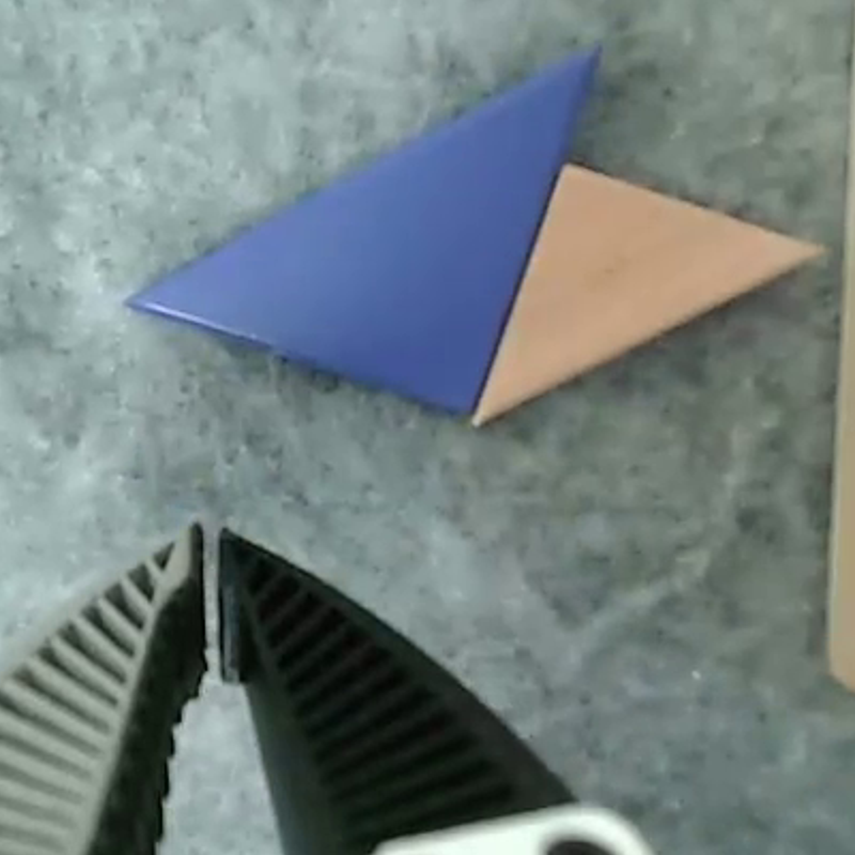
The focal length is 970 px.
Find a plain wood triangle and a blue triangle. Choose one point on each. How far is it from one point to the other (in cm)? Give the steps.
Plain wood triangle: pixel (618, 274), depth ≈ 11.1 cm
Blue triangle: pixel (394, 253), depth ≈ 11.2 cm
Offset across the image ≈ 2.6 cm
Depth offset = 11.2 - 11.1 = 0.1 cm
Straight-line distance = sqrt(offset across the image^2 + depth offset^2) = sqrt(2.6^2 + 0.1^2) = 2.6 cm
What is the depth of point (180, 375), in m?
0.12
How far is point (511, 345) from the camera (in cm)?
11.3
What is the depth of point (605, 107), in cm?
11.5
